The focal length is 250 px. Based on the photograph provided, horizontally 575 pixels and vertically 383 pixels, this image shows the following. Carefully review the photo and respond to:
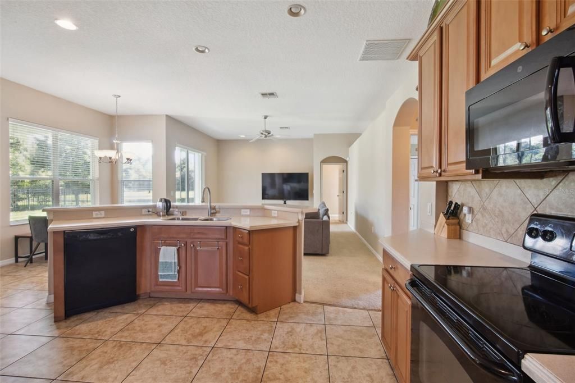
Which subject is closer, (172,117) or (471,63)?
(471,63)

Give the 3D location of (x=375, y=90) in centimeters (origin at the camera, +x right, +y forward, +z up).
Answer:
(141, 398, 162)

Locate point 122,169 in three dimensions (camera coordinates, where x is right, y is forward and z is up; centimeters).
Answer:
(-383, 578, 50)

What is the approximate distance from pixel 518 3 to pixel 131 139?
21.4 feet

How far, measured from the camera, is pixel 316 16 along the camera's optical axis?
2.26m

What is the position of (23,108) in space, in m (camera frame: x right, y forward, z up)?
(-4.30, 4.05, 1.36)

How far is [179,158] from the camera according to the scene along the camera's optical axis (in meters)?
6.52

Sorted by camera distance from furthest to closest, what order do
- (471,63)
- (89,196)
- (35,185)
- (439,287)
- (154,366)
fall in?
(89,196), (35,185), (154,366), (471,63), (439,287)

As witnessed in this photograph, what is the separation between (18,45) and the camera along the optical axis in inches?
111

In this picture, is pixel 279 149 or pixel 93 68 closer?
pixel 93 68

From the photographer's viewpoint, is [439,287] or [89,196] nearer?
[439,287]

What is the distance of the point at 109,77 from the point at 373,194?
15.7ft

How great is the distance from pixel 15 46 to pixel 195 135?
4405 mm

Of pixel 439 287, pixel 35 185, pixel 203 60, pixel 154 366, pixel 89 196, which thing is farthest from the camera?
pixel 89 196

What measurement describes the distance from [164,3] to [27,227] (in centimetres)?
451

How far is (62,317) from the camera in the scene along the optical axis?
2404mm

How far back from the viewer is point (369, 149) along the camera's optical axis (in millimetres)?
5266

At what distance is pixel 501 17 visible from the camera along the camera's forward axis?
1.16m

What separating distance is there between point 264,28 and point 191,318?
9.67 feet

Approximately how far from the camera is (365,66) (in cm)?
320

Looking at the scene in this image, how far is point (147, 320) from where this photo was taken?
2430 millimetres

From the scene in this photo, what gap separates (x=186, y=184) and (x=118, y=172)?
164 cm

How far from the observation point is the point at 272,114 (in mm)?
5547
